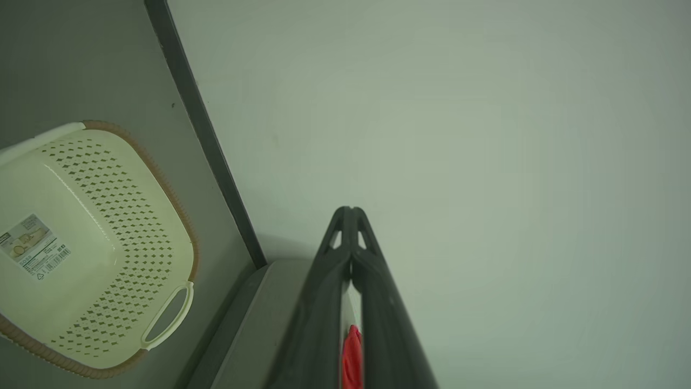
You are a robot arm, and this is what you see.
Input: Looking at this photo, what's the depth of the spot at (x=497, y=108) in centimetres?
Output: ~45.7 cm
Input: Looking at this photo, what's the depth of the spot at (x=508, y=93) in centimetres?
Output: ~44.3 cm
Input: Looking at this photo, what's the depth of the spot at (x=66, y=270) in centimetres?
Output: ~36.4 cm
